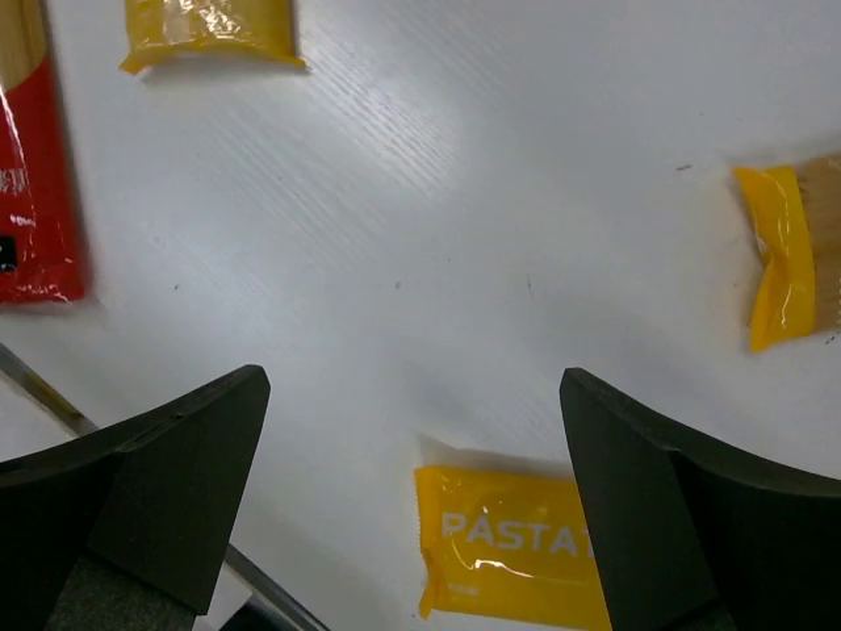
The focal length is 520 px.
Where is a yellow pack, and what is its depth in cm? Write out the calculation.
Location: (167, 29)
Edge pixels: (129, 36), (295, 36)
Size in the image = 295 - 129 = 166 px
Physical size ≈ 8.1 cm
Distance from the camera = focal length × physical size / size in the image = 520 × 8.1 / 166 = 25.4 cm
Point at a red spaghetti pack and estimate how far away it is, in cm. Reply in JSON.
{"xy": [40, 237], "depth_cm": 28.2}
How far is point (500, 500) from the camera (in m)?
0.280
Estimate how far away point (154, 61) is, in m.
0.263
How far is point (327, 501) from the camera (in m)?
0.310
